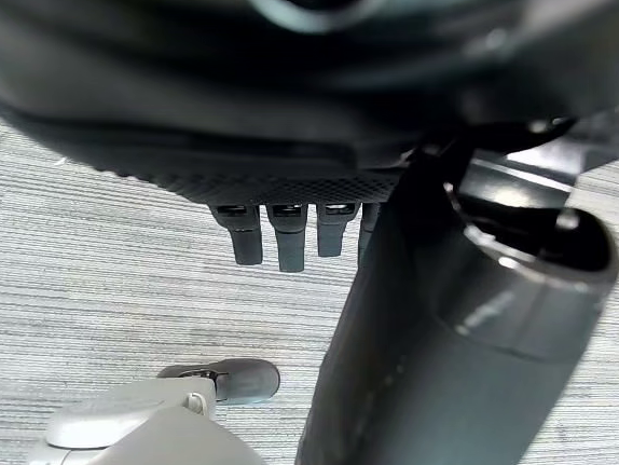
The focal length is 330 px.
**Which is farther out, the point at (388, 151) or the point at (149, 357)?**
point at (149, 357)

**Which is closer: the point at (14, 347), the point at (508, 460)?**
point at (508, 460)

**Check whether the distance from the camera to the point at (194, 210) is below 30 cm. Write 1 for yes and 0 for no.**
0

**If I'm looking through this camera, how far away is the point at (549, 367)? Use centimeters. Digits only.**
5.3

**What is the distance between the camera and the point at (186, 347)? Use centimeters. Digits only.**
53.5

